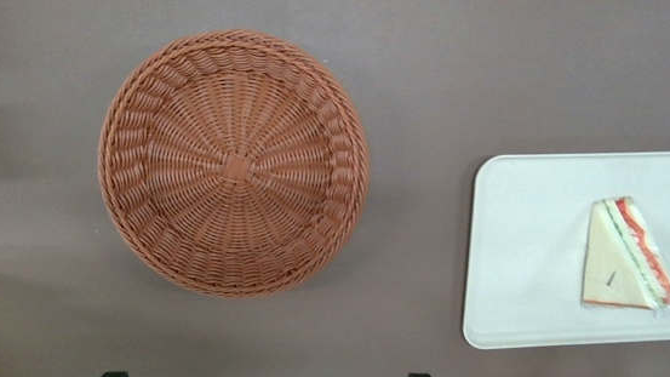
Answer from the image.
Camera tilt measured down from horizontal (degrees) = 77
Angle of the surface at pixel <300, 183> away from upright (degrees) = 88
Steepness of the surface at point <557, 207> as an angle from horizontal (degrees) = 1
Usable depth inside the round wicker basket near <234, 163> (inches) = 1.8
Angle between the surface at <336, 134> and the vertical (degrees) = 26
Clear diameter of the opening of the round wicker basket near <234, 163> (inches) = 10.7
